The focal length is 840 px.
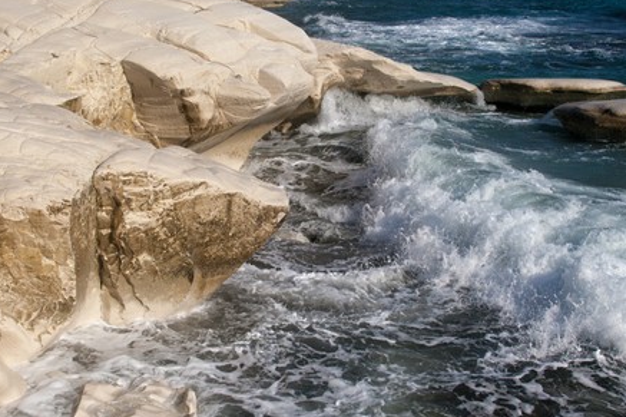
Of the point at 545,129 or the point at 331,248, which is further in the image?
the point at 545,129

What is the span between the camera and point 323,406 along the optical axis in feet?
24.2

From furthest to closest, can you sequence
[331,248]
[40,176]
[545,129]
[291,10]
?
[291,10]
[545,129]
[331,248]
[40,176]

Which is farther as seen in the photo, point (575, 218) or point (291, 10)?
point (291, 10)

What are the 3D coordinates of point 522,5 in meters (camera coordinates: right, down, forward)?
(12.65, -12.34, 50.95)

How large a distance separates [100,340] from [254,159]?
24.2 feet

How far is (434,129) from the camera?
54.8 feet

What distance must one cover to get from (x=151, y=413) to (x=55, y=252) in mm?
1720

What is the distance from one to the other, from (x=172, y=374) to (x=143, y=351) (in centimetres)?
52

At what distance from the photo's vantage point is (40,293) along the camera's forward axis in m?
7.56

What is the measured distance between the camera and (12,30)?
35.1ft

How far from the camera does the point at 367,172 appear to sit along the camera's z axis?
14382mm

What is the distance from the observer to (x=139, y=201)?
8.02 metres

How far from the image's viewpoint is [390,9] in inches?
1794

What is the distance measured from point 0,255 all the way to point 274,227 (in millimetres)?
2843

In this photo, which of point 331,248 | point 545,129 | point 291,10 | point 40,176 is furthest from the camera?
point 291,10

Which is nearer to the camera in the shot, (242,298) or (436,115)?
(242,298)

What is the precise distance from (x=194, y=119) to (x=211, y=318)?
322cm

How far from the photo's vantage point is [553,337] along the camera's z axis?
348 inches

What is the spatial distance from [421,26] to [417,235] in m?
27.3

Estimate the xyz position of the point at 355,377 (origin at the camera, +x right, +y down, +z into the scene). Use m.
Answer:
(0.39, 1.55, 7.87)

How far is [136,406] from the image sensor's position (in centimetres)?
690

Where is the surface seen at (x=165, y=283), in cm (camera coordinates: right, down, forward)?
(-153, 77, 867)
